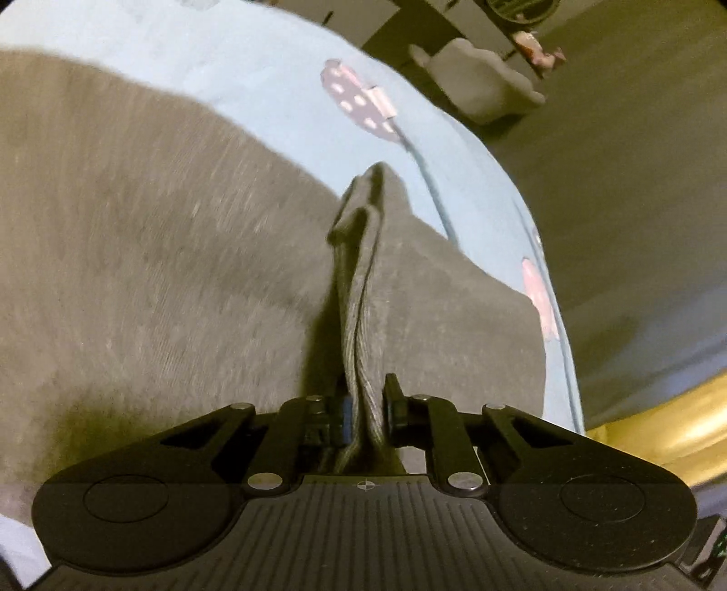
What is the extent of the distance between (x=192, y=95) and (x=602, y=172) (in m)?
1.363

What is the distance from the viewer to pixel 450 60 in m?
1.039

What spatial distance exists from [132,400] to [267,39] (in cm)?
38.6

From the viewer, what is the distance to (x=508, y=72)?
3.219ft

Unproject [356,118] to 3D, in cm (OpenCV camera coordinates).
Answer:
(-1.2, -19.9, 34.0)

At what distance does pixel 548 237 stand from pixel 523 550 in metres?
1.363

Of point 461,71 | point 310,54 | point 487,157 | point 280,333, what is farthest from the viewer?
point 461,71

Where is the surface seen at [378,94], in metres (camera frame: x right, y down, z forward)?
(0.014, -0.273, 0.398)

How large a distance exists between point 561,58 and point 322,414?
1889 mm

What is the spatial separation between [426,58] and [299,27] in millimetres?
1065

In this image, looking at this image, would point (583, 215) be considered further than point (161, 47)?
Yes

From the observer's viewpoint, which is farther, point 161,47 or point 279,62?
point 279,62

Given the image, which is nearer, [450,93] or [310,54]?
[310,54]

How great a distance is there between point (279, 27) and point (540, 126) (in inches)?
53.80

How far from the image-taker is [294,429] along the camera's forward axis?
0.082 m

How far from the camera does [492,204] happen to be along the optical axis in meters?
0.490

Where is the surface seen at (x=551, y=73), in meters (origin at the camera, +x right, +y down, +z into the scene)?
(0.900, -1.099, 1.213)

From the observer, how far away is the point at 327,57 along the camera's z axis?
0.357m

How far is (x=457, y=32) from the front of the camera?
1073mm

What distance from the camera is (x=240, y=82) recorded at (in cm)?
24.0

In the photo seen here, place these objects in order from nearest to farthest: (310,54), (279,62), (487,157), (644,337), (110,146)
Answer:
(110,146), (279,62), (310,54), (487,157), (644,337)

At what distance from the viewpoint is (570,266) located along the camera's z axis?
109.4 centimetres

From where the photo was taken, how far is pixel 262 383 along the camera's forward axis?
0.163 meters
